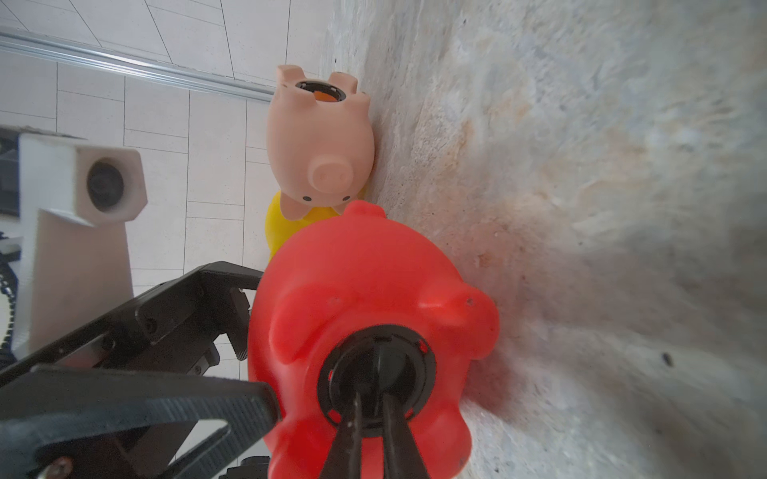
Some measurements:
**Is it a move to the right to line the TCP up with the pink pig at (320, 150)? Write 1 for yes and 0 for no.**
0

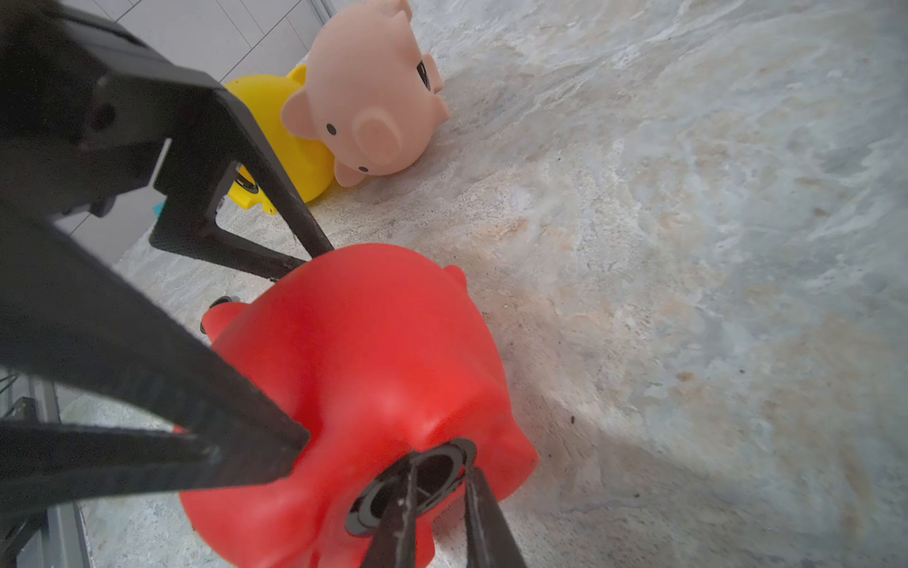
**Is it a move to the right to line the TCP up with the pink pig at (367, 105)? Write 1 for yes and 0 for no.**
0

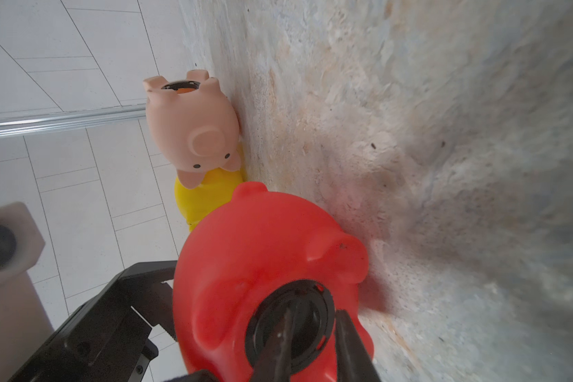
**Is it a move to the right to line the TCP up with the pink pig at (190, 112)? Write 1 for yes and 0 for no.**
0

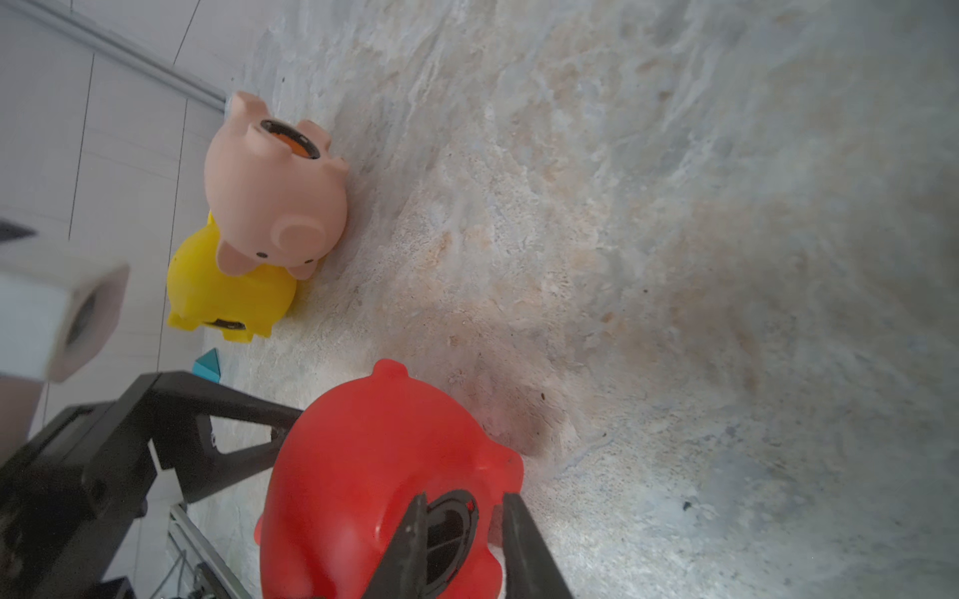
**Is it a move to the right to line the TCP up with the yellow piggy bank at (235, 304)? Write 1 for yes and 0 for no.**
0

